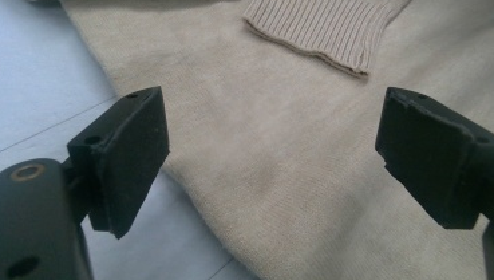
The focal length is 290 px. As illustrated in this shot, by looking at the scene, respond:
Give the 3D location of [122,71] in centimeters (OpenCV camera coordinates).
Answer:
(-5.9, -3.2, 13.7)

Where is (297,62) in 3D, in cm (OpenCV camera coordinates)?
(2.9, -4.3, 16.1)

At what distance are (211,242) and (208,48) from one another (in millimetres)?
97

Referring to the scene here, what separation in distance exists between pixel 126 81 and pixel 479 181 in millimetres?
136

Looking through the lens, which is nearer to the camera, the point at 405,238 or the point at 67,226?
the point at 67,226

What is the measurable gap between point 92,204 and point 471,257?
0.489 feet

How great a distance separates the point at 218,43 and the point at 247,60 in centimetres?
1.9

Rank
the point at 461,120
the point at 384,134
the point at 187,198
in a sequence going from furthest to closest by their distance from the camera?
the point at 187,198, the point at 384,134, the point at 461,120

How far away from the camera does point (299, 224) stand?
11.7 centimetres

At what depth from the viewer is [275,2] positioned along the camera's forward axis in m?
0.174

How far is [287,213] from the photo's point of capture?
4.67 inches

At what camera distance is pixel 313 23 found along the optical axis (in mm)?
175

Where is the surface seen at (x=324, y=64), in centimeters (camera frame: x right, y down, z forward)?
(4.4, -4.3, 16.3)

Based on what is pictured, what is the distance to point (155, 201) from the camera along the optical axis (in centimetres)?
12.0

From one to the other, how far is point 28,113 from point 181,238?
0.088 meters

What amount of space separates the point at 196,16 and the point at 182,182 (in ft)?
0.325

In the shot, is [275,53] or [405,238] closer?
[405,238]

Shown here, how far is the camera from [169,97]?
13.9cm

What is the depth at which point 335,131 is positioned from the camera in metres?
0.143

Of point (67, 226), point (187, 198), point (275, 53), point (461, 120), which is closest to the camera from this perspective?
point (67, 226)

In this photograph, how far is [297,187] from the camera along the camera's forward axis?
12.6cm

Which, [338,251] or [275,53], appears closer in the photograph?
[338,251]

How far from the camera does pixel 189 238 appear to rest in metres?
0.116
